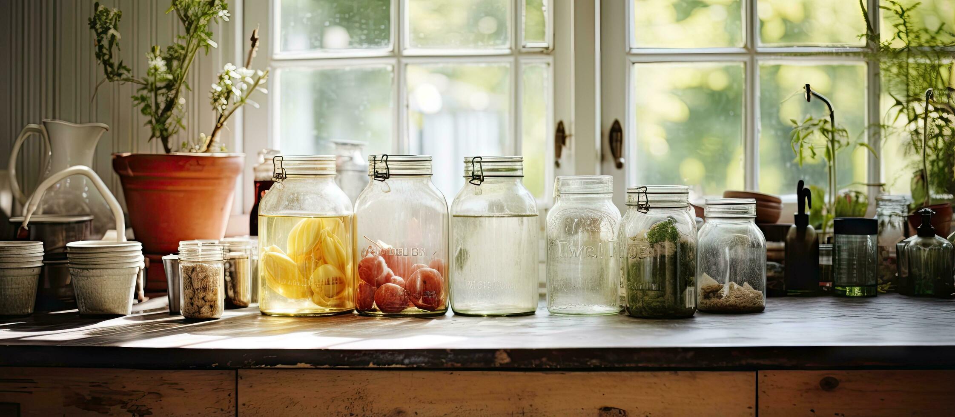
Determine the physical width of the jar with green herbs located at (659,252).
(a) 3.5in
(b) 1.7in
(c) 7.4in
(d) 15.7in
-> a
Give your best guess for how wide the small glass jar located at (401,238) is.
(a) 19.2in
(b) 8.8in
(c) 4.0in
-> c
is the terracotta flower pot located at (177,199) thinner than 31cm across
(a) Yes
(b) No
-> a
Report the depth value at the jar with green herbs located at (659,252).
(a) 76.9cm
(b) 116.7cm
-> b
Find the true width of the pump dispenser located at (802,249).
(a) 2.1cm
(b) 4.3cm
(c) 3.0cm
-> b
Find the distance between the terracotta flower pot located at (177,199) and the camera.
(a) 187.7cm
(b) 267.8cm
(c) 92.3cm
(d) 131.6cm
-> d
